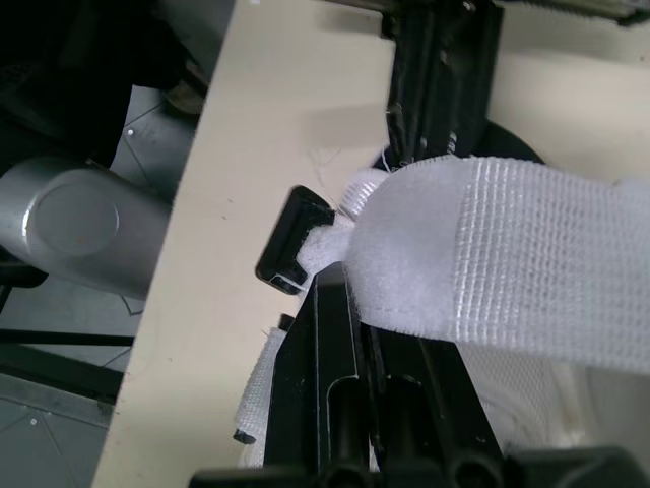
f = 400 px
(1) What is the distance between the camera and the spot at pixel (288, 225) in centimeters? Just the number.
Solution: 10.3
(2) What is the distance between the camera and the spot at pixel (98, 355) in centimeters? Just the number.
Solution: 80.6
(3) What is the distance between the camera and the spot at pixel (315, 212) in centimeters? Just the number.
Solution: 10.2
